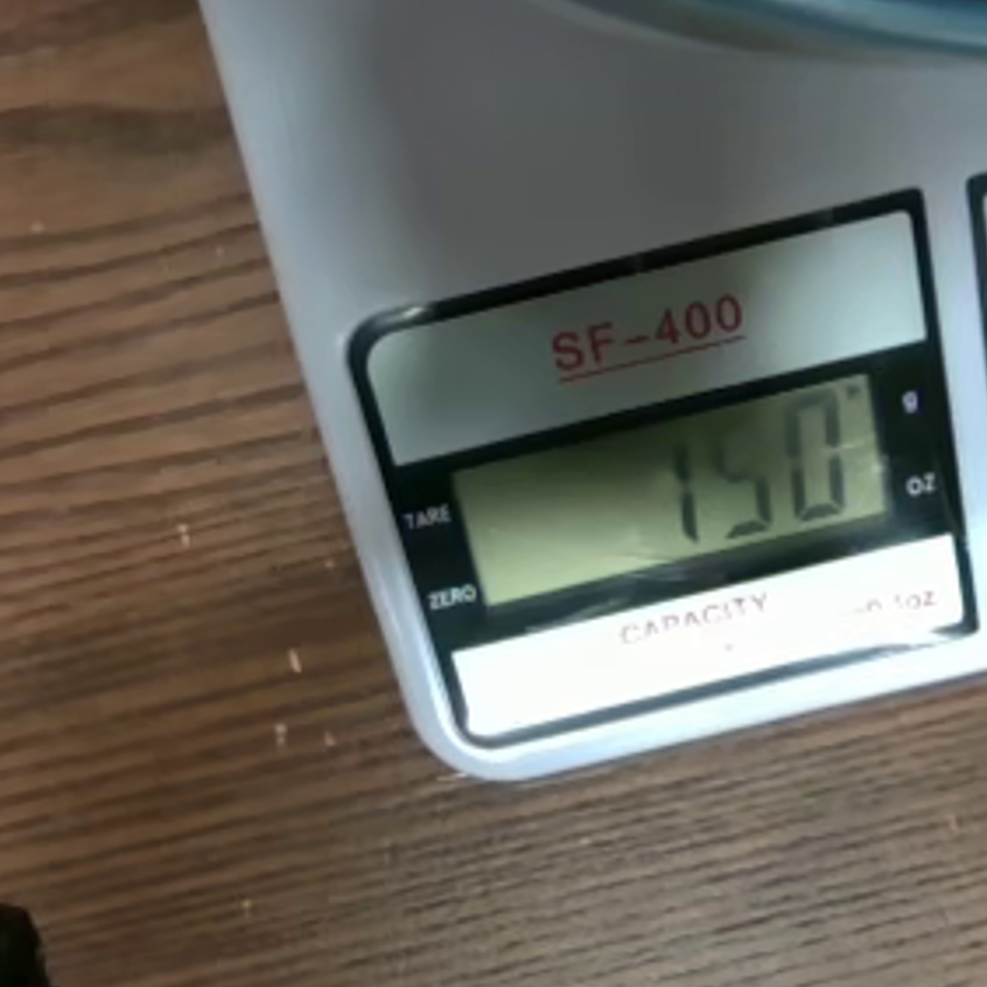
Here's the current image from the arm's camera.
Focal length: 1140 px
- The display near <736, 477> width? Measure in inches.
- about 0.7 inches
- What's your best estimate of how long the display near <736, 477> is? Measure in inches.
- about 2.0 inches
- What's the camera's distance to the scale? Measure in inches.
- about 5.4 inches
